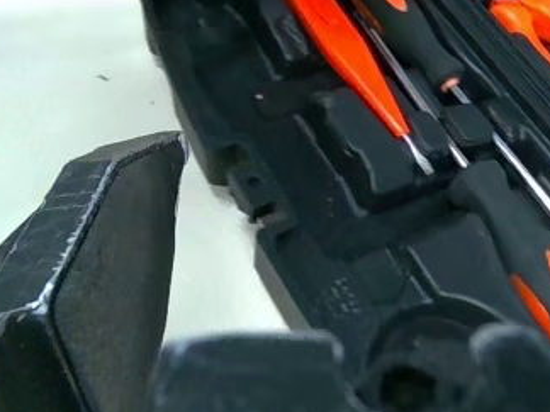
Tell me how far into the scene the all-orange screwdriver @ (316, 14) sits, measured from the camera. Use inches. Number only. 11.8
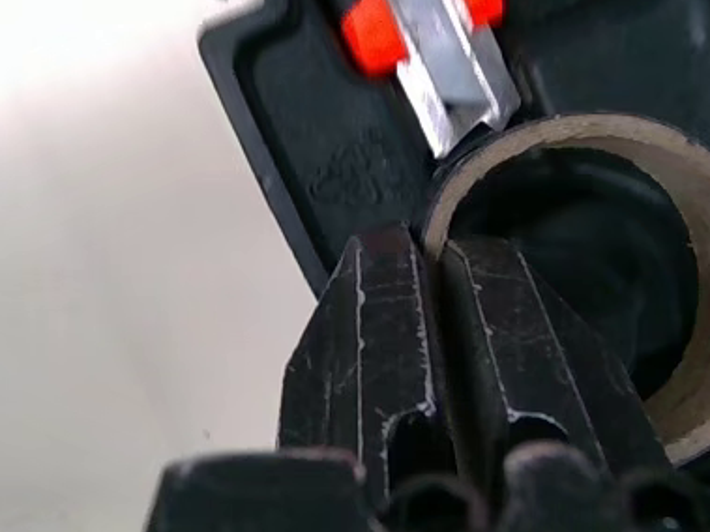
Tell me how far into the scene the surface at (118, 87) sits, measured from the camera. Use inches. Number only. 6.0
